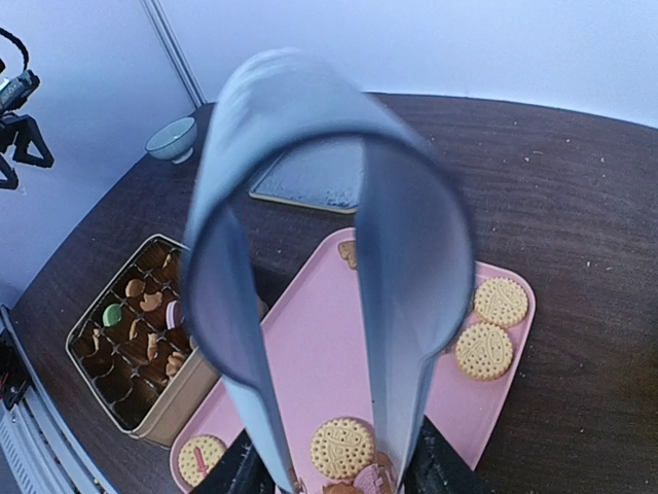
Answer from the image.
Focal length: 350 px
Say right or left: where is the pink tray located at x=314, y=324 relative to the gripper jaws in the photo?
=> Left.
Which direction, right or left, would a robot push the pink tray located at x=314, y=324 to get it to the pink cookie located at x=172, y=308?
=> Left.
